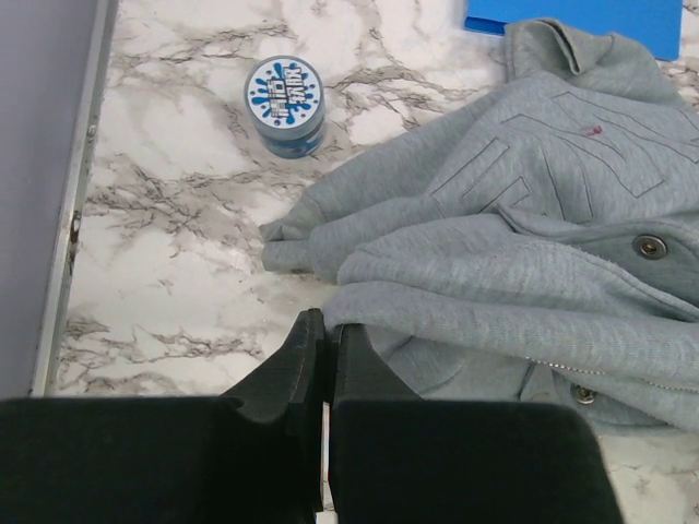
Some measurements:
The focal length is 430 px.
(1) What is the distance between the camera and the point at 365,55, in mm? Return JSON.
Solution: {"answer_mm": 420}
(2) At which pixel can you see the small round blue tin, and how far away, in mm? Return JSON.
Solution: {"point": [285, 106], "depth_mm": 342}
